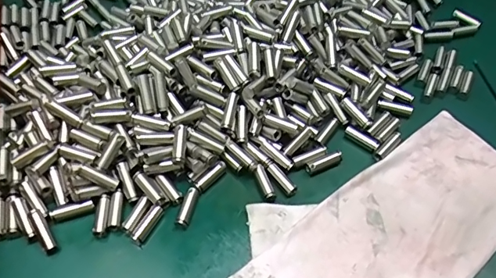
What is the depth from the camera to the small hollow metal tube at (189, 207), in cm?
27.1
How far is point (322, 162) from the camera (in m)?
0.29
